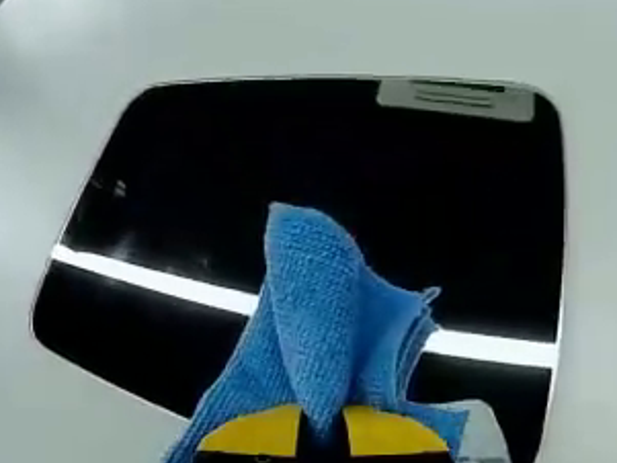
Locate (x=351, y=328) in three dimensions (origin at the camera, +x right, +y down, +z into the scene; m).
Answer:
(0.012, 0.026, 0.113)

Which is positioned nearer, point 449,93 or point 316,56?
point 449,93

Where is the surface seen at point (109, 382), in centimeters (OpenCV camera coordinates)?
(-8.3, 6.4, 15.9)

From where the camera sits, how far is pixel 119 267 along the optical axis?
0.184 metres

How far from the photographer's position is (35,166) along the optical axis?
0.837 ft

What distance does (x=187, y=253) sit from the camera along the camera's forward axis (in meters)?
0.176

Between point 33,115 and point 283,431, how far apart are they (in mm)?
327

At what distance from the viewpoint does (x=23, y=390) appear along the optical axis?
0.176 m

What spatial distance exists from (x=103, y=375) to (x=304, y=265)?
0.109 m

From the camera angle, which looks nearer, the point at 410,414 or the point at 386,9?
the point at 410,414

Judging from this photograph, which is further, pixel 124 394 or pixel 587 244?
pixel 124 394

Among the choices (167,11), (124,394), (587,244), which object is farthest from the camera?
(167,11)

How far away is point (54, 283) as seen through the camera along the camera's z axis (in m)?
0.193

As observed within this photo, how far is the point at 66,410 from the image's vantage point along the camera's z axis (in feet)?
0.540

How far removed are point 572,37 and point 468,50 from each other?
60 mm

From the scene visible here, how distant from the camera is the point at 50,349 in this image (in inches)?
6.92

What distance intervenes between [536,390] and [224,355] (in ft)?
0.352

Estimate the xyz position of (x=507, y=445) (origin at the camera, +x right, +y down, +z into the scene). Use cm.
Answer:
(6.0, 6.5, 10.9)

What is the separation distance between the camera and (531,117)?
15.6 centimetres

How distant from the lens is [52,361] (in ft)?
0.587

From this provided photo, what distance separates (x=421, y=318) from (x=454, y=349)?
2.0 cm

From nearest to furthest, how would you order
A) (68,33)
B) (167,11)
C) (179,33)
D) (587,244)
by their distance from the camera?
(587,244) < (179,33) < (167,11) < (68,33)
